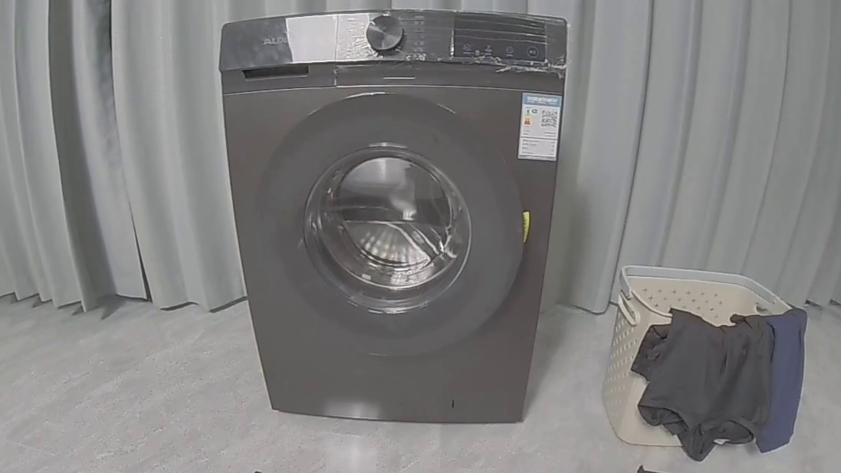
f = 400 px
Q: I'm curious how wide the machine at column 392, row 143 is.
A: 57.8 cm
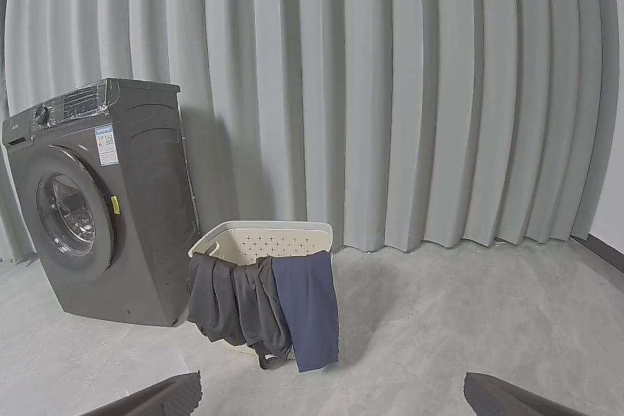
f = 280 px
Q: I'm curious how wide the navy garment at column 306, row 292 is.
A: 12.8 cm
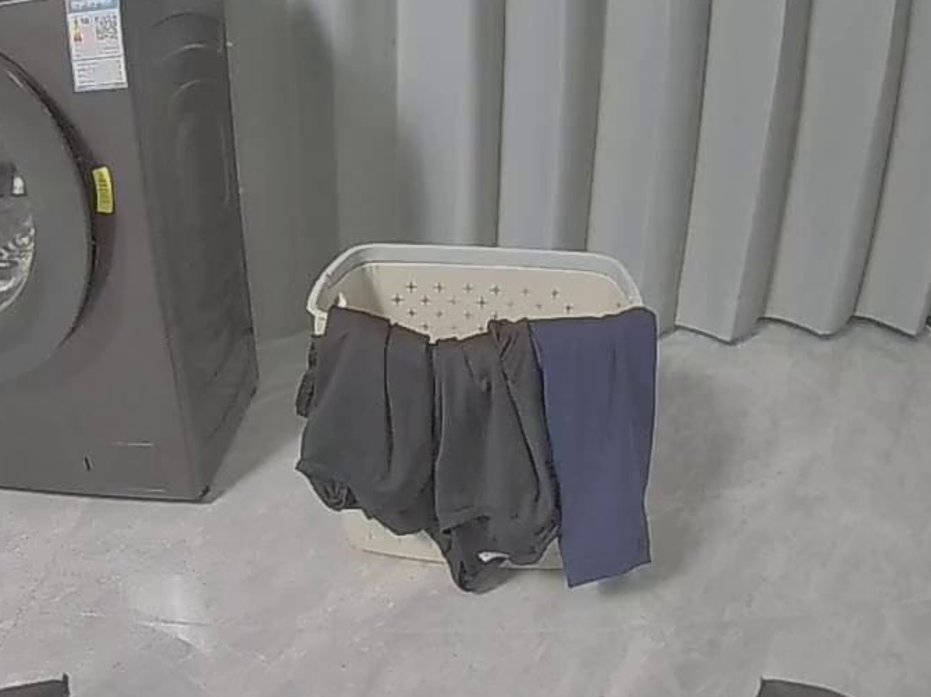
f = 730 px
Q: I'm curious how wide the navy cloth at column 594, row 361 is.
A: 10.6 cm
